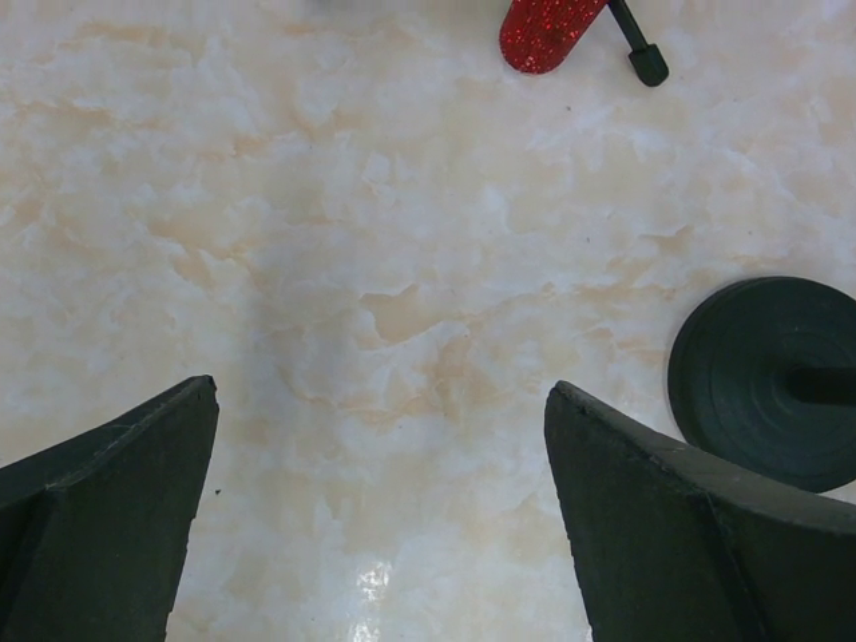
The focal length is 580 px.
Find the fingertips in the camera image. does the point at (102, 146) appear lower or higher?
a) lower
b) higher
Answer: b
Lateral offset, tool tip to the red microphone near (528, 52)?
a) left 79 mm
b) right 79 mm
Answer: b
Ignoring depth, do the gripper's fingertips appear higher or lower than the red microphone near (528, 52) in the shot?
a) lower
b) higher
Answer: a
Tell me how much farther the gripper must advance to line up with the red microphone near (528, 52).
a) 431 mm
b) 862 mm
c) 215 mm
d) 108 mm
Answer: c
